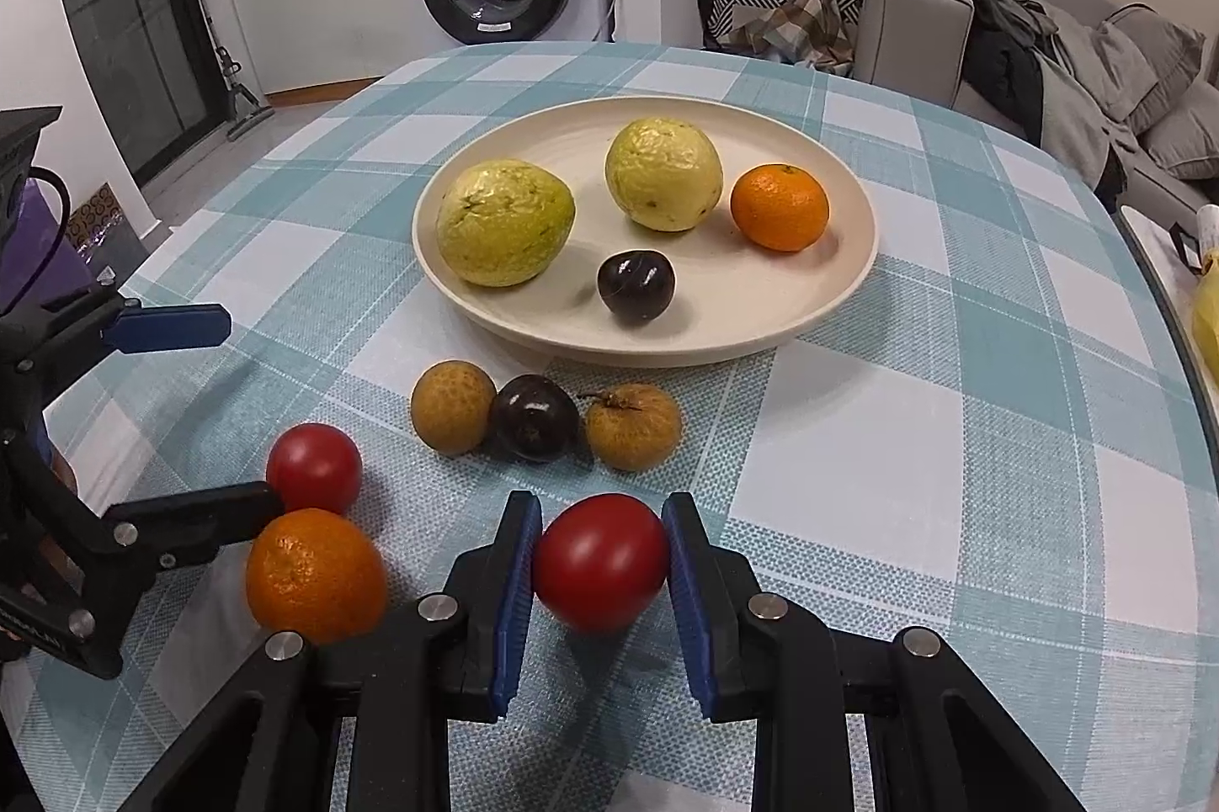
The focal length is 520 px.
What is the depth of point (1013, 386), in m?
0.16
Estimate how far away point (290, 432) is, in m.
0.14
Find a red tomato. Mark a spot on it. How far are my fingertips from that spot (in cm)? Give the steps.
Where the fingertips would meet: pixel (603, 527), depth ≈ 12.9 cm
Red tomato: pixel (600, 563), depth ≈ 9.8 cm
Forward = object depth - fingertip depth = 9.8 - 12.9 = -3.1 cm
Right of the fingertips ≈ -0.1 cm
Down from the fingertips ≈ -0.1 cm
Straight-line distance = sqrt(forward^2 + right^2 + down^2) = sqrt((-3.1)^2 + (-0.1)^2 + (-0.1)^2) = 3.1 cm
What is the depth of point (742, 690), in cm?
6.6
